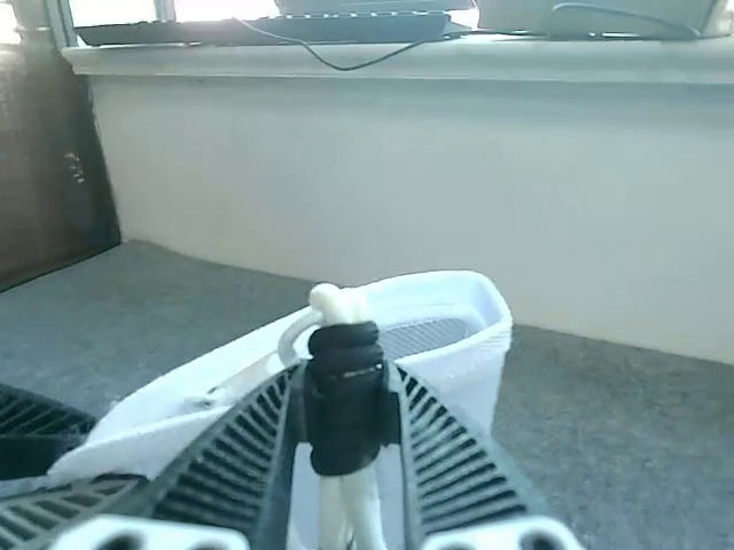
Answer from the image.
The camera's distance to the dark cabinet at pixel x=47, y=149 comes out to 67.5 cm.
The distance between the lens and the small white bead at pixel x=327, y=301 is 12.8 cm.
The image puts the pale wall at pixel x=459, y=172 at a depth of 50.4 cm.
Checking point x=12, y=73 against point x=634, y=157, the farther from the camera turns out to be point x=12, y=73.
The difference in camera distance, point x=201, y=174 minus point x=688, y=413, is 24.7 cm.
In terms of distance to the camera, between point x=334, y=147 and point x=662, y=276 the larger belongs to point x=334, y=147.
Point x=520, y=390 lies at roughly 44.0 cm from the camera.
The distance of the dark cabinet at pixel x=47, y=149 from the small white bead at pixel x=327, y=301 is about 71.1 cm.
